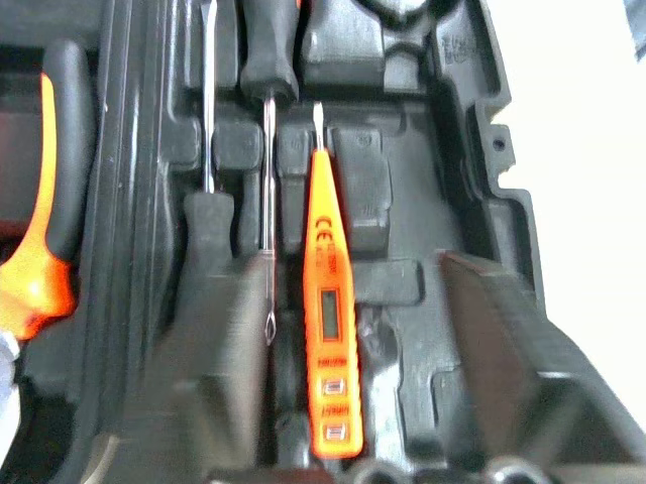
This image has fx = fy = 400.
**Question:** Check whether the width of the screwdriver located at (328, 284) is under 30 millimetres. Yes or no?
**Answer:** Yes.

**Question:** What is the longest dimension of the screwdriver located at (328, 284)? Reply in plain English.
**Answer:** It's 132 millimetres long.

